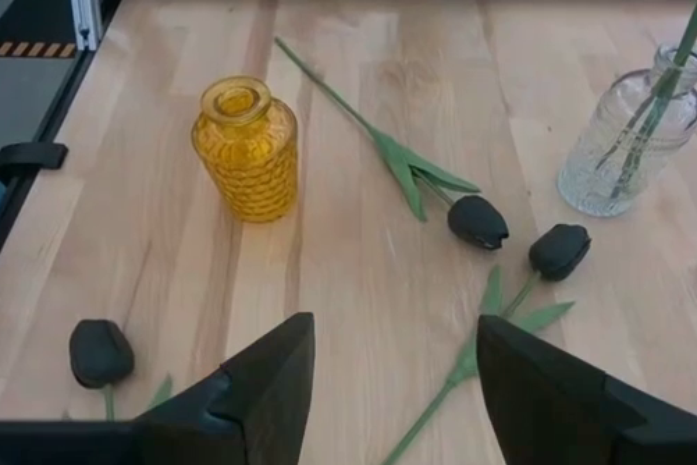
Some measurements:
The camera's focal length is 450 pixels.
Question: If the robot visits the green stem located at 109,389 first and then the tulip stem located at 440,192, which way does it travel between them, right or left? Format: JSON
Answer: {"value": "right"}

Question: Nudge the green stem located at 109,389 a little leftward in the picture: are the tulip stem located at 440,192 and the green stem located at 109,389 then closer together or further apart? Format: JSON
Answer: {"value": "further apart"}

